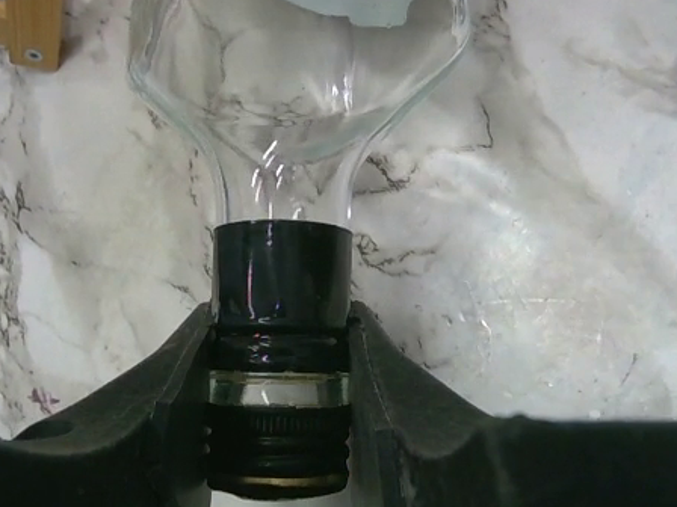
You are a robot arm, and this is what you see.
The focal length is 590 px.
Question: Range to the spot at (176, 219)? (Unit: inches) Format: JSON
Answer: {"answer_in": 8.3}

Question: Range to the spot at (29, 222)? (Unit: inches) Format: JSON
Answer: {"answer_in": 9.4}

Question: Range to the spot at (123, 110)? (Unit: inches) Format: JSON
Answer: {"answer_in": 9.3}

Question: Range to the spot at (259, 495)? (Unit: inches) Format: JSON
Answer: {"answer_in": 4.5}

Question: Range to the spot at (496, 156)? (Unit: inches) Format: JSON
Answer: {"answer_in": 6.9}

